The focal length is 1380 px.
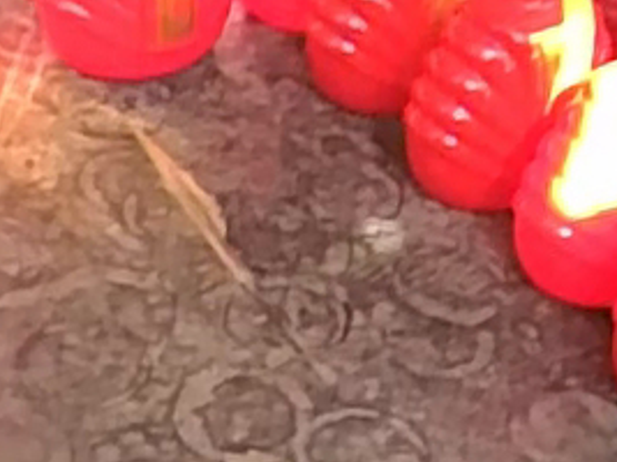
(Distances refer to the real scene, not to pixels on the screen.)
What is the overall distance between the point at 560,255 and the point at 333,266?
0.128m

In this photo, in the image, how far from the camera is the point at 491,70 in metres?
0.756

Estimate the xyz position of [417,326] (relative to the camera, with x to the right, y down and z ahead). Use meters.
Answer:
(0.058, 0.051, 0.731)

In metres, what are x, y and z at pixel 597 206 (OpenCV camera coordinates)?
(0.148, -0.012, 0.702)

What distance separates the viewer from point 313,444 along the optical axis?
66.8 cm

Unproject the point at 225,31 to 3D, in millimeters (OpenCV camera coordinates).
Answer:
(-55, -133, 930)

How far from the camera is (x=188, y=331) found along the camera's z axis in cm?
73.0

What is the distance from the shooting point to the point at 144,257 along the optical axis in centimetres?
77.5

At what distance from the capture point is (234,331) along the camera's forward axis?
0.729m

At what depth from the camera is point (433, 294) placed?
75.8 centimetres

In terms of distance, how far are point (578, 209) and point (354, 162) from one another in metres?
0.180

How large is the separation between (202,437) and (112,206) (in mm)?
191

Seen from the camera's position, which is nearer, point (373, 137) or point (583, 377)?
point (583, 377)

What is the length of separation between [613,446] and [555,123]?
0.558 ft

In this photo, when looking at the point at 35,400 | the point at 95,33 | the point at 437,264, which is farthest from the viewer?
the point at 95,33

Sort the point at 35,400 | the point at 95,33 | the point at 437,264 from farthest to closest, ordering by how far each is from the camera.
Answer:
1. the point at 95,33
2. the point at 437,264
3. the point at 35,400

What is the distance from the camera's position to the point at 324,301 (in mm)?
749

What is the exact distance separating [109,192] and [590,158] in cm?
28.6

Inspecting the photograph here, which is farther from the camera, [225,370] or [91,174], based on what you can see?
[91,174]

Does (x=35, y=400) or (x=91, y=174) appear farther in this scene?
(x=91, y=174)

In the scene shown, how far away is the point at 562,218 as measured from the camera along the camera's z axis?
2.329 ft

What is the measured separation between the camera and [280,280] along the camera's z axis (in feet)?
2.483
